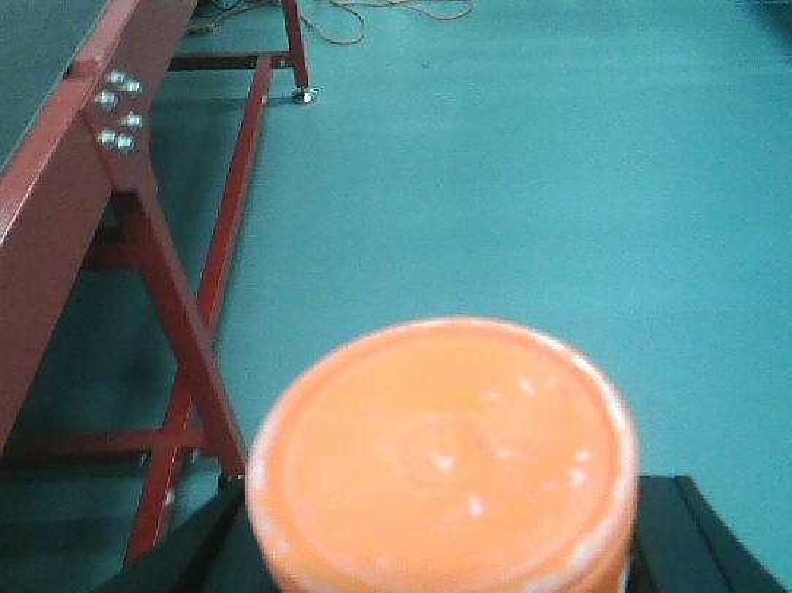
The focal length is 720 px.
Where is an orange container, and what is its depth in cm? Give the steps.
Position in the image: (443, 473)
Opposite edges: (249, 509), (634, 509)
Apparent size = 634 - 249 = 385 px
Actual size ≈ 5.1 cm
Depth = focal length * actual size / apparent size = 720 * 5.1 / 385 = 9.5 cm
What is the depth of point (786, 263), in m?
1.673
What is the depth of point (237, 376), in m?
1.475
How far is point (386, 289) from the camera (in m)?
1.644
